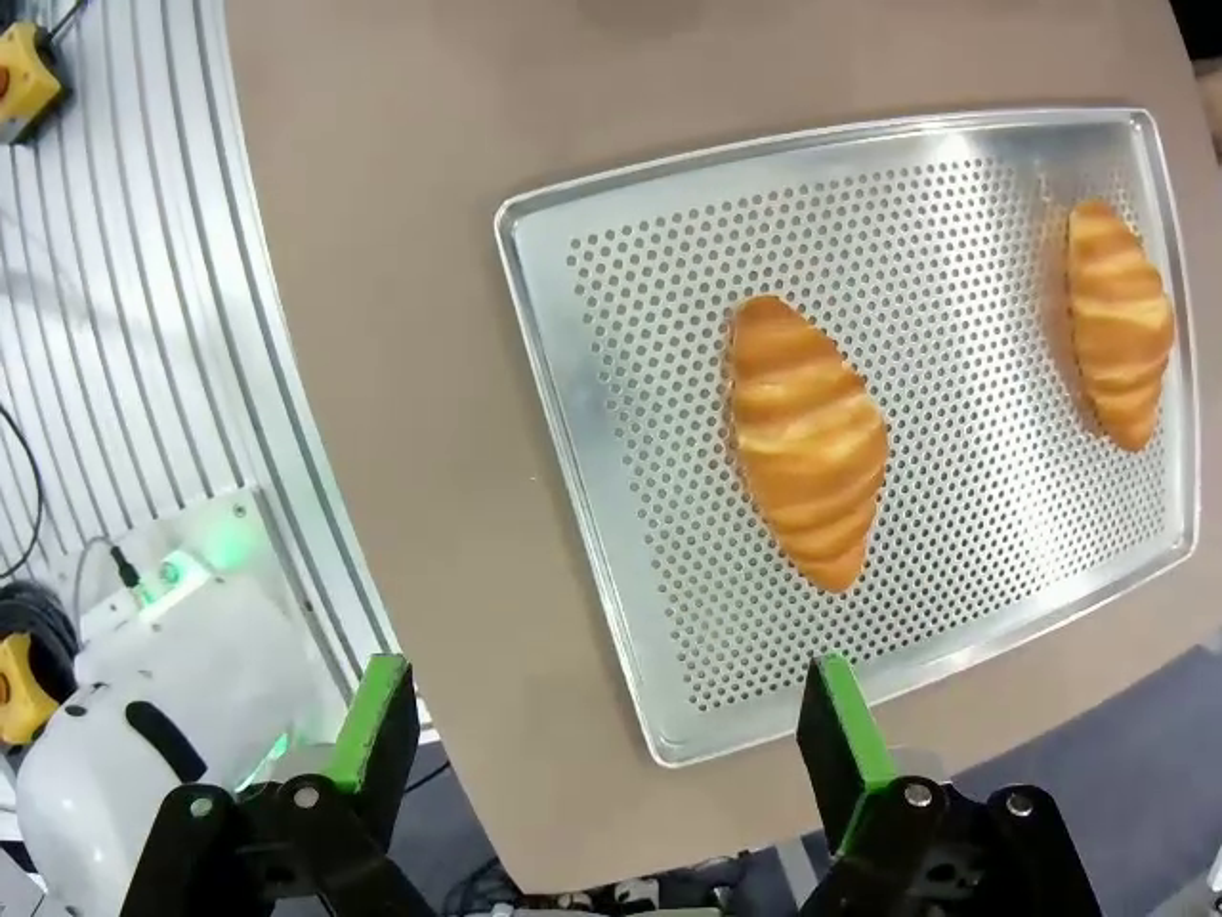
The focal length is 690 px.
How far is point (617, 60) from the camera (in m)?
0.29
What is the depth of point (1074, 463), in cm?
34.9
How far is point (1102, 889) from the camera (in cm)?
169.2
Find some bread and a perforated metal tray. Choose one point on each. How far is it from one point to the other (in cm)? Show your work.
Bread: at (808, 425), depth ≈ 28.7 cm
Perforated metal tray: at (913, 234), depth ≈ 31.3 cm
Gap across the image ≈ 12.1 cm
Depth gap = 31.3 - 28.7 = 2.6 cm
Straight-line distance = √(gap across the image² + depth gap²) = √(12.1² + 2.6²) = 12.4 cm
